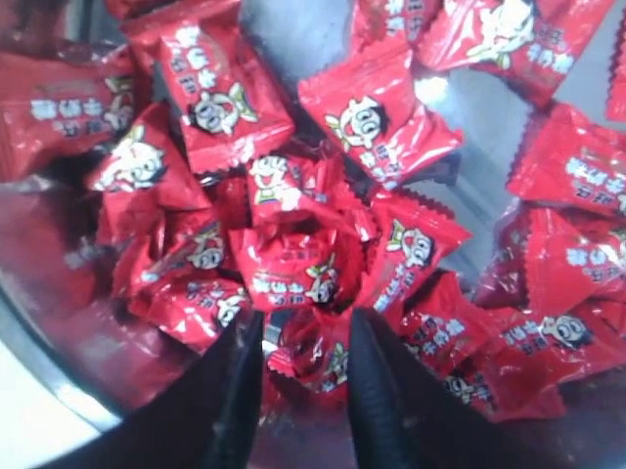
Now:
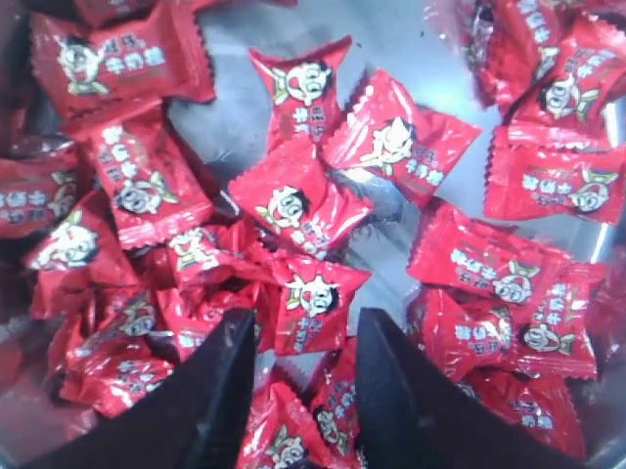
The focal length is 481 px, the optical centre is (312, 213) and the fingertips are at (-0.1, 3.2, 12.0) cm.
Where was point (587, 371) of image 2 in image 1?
out of view
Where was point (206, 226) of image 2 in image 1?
[290, 157]
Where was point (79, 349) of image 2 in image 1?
[147, 272]
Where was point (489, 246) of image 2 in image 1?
[618, 152]
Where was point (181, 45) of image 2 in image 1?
out of view
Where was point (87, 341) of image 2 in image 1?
[156, 264]
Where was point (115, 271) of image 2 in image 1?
[185, 193]
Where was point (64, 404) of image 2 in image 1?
[131, 320]
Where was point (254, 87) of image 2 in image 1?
out of view
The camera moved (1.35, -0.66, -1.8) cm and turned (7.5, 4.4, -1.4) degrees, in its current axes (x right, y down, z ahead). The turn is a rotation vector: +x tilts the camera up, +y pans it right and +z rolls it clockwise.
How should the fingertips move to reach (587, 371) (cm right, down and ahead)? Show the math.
Match in image 1: out of view, so can't triangulate
Estimated depth ≈ 16.1 cm
Right of the camera = (x − centre x) × depth / focal length = (587 − 312) × 16.1 / 481 = 9.2 cm
Down from the camera = (y − centre y) × depth / focal length = (371 − 213) × 16.1 / 481 = 5.3 cm
Offset = (right, down, depth) − fingertips = (9.2, 5.3, 16.1) − (-0.1, 3.2, 12.0) = (9.3, 2.1, 4.1) cm
Between the fingers? no
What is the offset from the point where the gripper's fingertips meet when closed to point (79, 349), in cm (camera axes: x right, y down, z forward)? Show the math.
Match in image 1: (147, 272)
Lens distortion: small, but the parallax is too slight for a reliable depth
Estimated depth ≈ 13.5 cm
Right of the camera = (x − centre x) × depth / focal length = (79 − 312) × 13.5 / 481 = -6.5 cm
Down from the camera = (y − centre y) × depth / focal length = (349 − 213) × 13.5 / 481 = 3.8 cm
Offset = (right, down, depth) − fingertips = (-6.5, 3.8, 13.5) − (-0.1, 3.2, 12.0) = (-6.4, 0.6, 1.5) cm
Between the fingers? no
